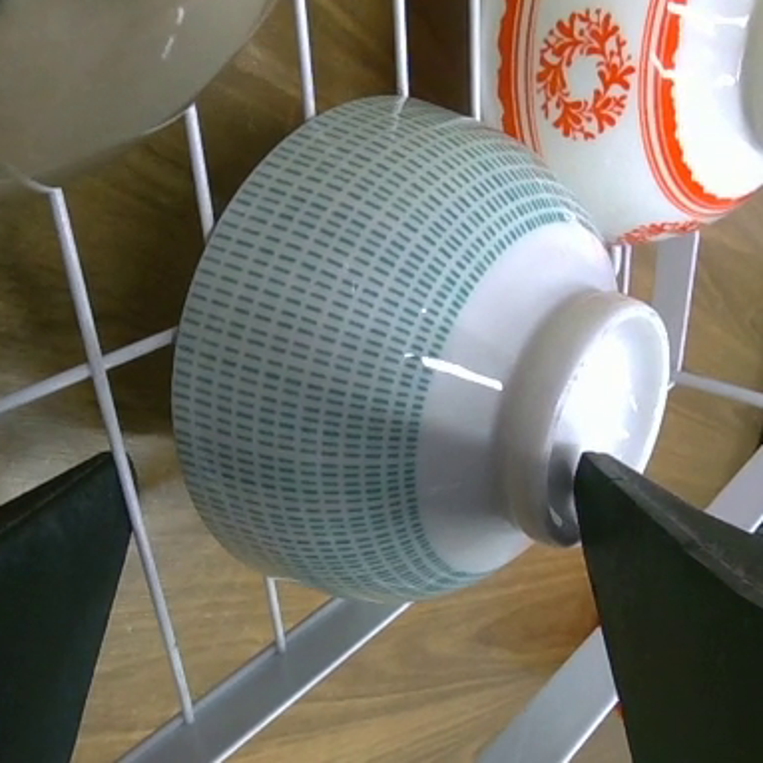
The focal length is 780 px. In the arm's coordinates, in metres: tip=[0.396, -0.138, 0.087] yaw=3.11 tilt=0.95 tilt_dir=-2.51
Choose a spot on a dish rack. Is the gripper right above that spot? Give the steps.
Dish rack: pixel (214, 724)
Going straight down, the gripper lands at: (352, 472)
Offset right in the image ≈ -0.022 m
Offset up in the image ≈ -0.059 m
Image right, in the arm's axes = (cos(yaw), sin(yaw)) = (cos(3.11), sin(3.11)) = (-1.000, 0.032)
Image up, in the arm's axes = (-sin(yaw), cos(yaw)) = (-0.032, -1.000)
Move = offset right · image right + offset up · image up = -0.022 · (-1.000, 0.032) + (-0.059) · (-0.032, -1.000) = (0.024, 0.058) m
New position = tip + move = (0.396, -0.138) + (0.024, 0.058) = (0.420, -0.080) m
Distance to move = √(0.024² + 0.058²) = 0.063 m
Lined up (within 0.02 m)? 0.063 ≥ 0.02, so no
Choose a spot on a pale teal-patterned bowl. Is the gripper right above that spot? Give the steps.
Pale teal-patterned bowl: pixel (409, 339)
Going straight down, the gripper lands at: (352, 472)
Offset right in the image ≈ -0.004 m
Offset up in the image ≈ 0.031 m
Image right, in the arm's axes = (cos(yaw), sin(yaw)) = (cos(3.11), sin(3.11)) = (-1.000, 0.032)
Image up, in the arm's axes = (-sin(yaw), cos(yaw)) = (-0.032, -1.000)
Move = offset right · image right + offset up · image up = -0.004 · (-1.000, 0.032) + 0.031 · (-0.032, -1.000) = (0.003, -0.031) m
New position = tip + move = (0.396, -0.138) + (0.003, -0.031) = (0.399, -0.169) m
Distance to move = √(0.003² + (-0.031)²) = 0.031 m
Lined up (within 0.02 m)? 0.031 ≥ 0.02, so no
